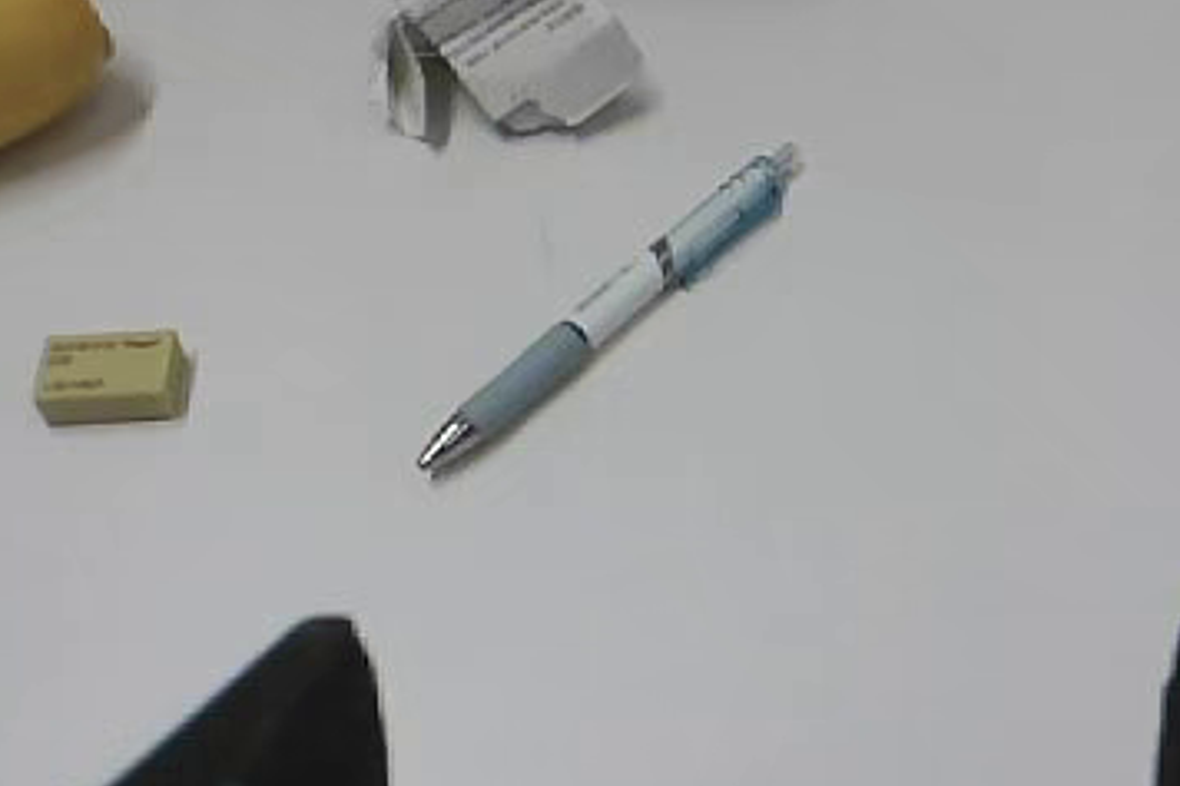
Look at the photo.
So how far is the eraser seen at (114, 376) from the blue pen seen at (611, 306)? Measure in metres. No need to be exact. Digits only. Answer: 0.12
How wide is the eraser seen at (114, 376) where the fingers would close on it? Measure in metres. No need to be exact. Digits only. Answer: 0.02
